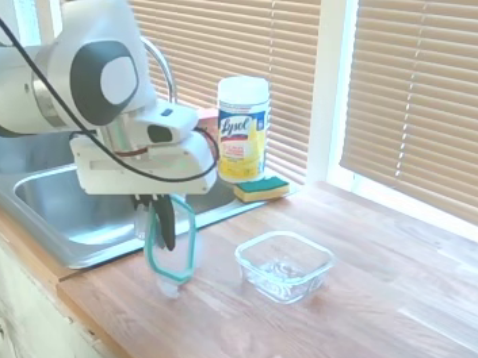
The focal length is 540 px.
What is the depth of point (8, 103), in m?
0.57
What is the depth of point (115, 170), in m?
0.73
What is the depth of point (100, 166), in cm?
73.9
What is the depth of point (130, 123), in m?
0.65
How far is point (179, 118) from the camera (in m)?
0.66
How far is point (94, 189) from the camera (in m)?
0.77
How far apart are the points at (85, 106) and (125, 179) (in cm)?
19.1
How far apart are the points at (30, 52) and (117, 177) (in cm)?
21.1
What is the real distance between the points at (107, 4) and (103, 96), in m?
0.12
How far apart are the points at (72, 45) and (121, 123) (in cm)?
12.3
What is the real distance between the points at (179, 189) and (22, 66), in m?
0.24
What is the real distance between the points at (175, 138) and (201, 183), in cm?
7.1
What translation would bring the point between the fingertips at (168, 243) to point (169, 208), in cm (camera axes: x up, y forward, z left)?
5.0, -3.5, -0.5
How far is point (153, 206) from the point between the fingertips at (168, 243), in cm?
7.3
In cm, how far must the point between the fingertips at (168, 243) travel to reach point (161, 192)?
9.7
